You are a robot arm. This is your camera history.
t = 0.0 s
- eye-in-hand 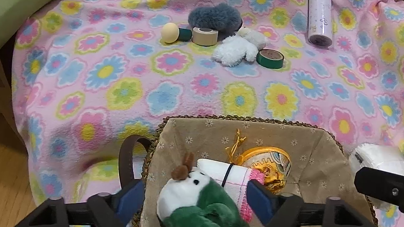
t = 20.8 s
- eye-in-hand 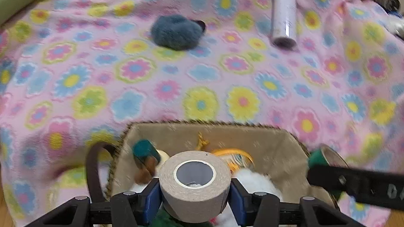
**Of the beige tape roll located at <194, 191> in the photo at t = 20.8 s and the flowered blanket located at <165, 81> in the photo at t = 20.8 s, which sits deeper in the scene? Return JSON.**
{"estimate": "flowered blanket"}

